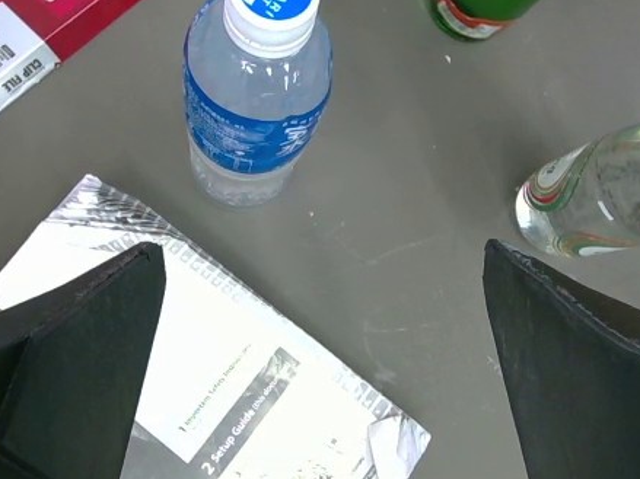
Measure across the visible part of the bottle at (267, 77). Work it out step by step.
Real span ≈ 5.7 cm
Edge pixels: (184, 77), (331, 77)
Span in the image = 331 - 184 = 147 px
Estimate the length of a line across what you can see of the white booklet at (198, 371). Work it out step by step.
Real span ≈ 9.7 cm
Edge pixels: (157, 437), (250, 289)
Span in the image = √((250 - 157)² + (437 - 289)²) = 175 px
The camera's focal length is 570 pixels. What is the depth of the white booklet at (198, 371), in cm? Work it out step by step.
Depth = focal length · real span / span in the image = 570 · 9.7 / 175 = 31.6 cm
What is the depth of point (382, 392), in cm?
35.4
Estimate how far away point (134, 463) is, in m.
0.31
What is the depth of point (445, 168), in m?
0.40
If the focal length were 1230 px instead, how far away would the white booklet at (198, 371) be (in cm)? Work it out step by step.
Depth = focal length · real span / span in the image = 1230 · 9.7 / 175 = 68.2 cm
